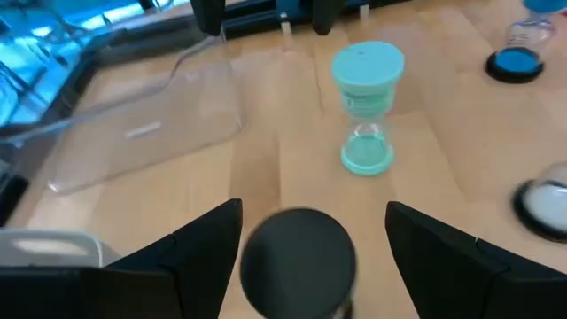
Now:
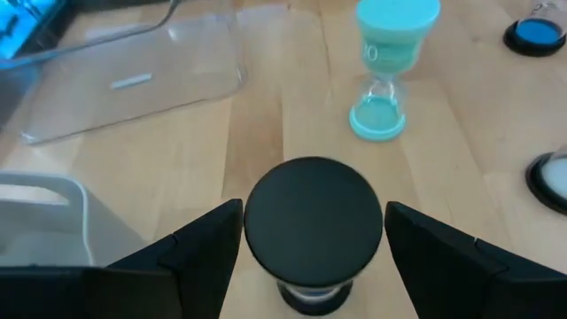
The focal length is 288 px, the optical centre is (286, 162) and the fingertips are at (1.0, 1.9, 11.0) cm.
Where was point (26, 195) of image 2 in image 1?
[52, 248]
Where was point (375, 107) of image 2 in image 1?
[363, 144]
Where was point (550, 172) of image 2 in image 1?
[532, 199]
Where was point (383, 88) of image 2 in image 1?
[366, 127]
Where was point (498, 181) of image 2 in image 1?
[484, 209]
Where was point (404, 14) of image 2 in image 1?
[373, 69]
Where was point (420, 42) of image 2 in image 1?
[392, 91]
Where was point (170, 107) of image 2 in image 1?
[178, 153]
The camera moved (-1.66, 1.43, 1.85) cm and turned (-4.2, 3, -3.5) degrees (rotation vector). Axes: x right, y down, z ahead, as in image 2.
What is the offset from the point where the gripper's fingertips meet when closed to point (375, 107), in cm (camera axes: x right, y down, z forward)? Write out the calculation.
In image 1: (363, 144)
Lens distortion: small
Corrected for the turn = (363, 144) rotated by (4.2, -3, 3.5) degrees = (349, 127)
Parallax in x = 349 - 375 = -26 px
Pixels from centre = 349 - 286 = 63 px
Depth = (focal length * move right - pixels from centre * move ahead) / parallax = (288 * (-1.66) - 63 * 1.85) / (-26) = (-478.08 - 116.55) / (-26) = -594.63 / (-26) = 22.9 cm
Right of the camera = (x - centre x) * depth / focal length = (375 - 286) * 22.9 / 288 = 7.1 cm
Down from the camera = (y - centre y) * depth / focal length = (107 - 162) * 22.9 / 288 = -4.4 cm
From the fingertips = (right, down, depth) - fingertips = (7.1, -4.4, 22.9) - (1.0, 1.9, 11.0) = (6.1, -6.3, 11.9) cm
Between the fingers? no
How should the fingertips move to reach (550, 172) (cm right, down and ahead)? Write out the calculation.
In image 1: (532, 199)
Lens distortion: small
Corrected for the turn = (532, 199) rotated by (4.2, -3, 3.5) degrees = (503, 190)
Parallax in x = 503 - 550 = -47 px
Pixels from centre = 503 - 286 = 217 px
Depth = (focal length * move right - pixels from centre * move ahead) / parallax = (288 * (-1.66) - 217 * 1.85) / (-47) = (-478.08 - 401.45) / (-47) = -879.53 / (-47) = 18.7 cm
Right of the camera ~ 17.4 cm
Down from the camera ~ 0.7 cm
From the fingertips = (right, down, depth) - fingertips = (17.4, 0.7, 18.7) - (1.0, 1.9, 11.0) = (16.4, -1.2, 7.7) cm
Between the fingers? no
